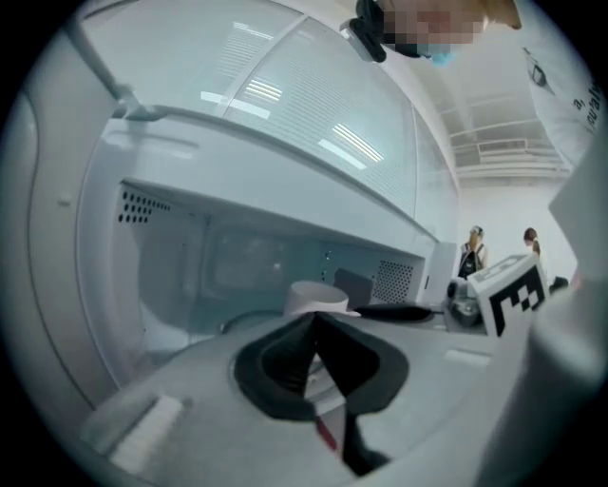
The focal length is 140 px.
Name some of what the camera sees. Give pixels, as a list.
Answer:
- cup [319,298]

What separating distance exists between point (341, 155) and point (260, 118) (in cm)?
31.8

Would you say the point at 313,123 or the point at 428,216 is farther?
the point at 428,216

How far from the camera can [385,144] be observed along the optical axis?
0.627m

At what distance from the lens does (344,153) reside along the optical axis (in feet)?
1.656

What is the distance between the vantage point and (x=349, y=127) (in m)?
0.506

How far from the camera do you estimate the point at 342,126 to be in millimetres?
489

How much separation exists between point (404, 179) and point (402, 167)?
7.1 cm

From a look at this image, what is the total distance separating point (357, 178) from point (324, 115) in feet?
0.937

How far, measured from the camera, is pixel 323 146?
0.458 meters

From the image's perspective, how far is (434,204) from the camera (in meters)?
1.046

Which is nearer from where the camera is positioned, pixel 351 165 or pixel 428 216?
pixel 351 165

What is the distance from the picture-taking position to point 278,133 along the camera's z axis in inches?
14.85

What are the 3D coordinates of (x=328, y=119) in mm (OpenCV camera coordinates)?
(85, -487, 455)

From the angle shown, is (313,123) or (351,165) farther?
(351,165)

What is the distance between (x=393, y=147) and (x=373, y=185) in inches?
14.26

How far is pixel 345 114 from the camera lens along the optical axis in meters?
0.492

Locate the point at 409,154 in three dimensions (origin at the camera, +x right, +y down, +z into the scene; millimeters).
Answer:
(708, -609, 762)
